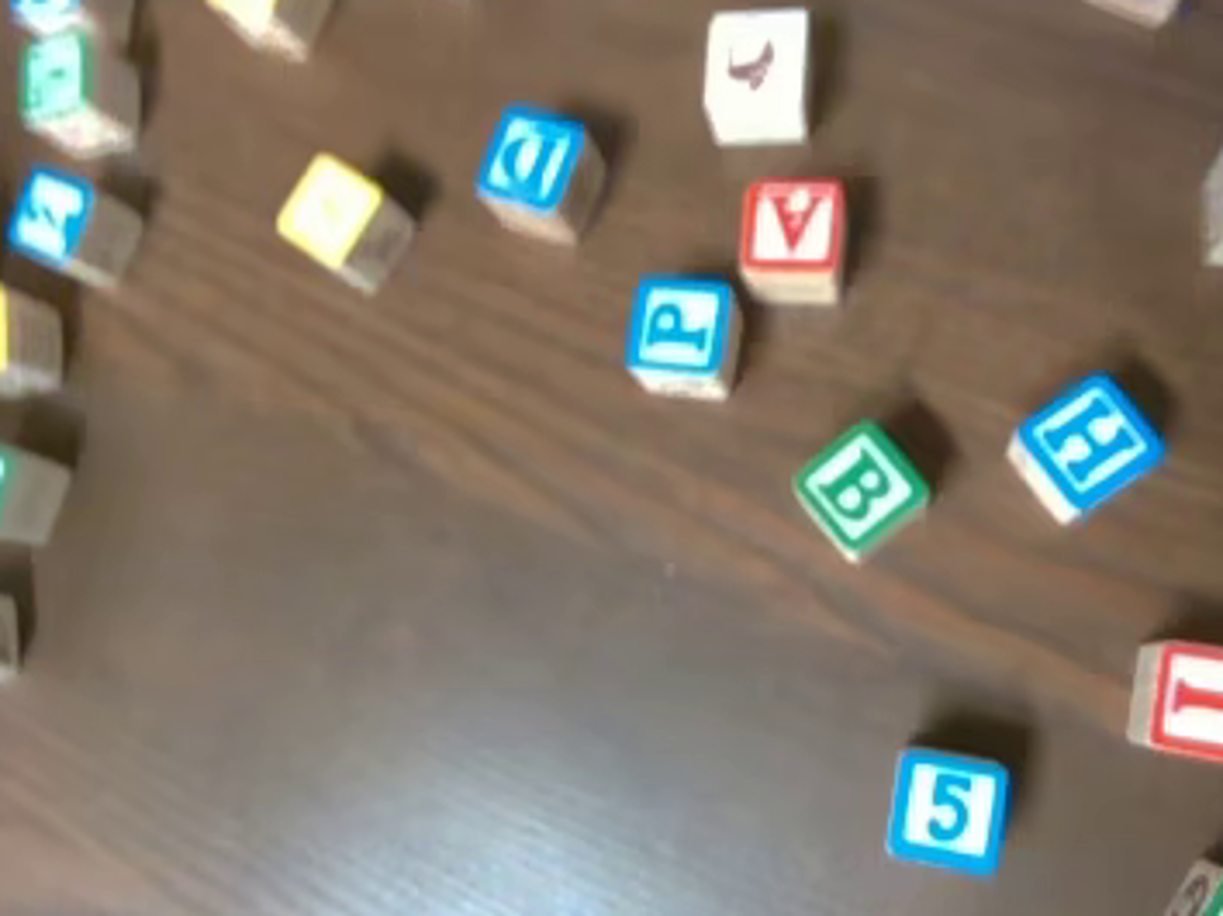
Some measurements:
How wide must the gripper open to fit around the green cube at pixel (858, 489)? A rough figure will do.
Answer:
approximately 3 centimeters
